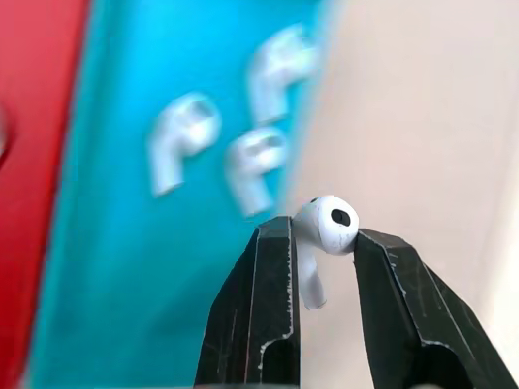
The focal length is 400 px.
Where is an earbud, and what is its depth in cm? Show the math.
Position in the image: (187, 127)
Edge pixels: (151, 173), (208, 101)
Size in the image = √((208 - 151)² + (173 - 101)²) = 92 px
Physical size ≈ 3.1 cm
Depth = focal length × physical size / size in the image = 400 × 3.1 / 92 = 13.5 cm
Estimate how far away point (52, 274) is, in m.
0.115
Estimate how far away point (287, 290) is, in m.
0.068
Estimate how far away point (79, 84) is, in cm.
11.4
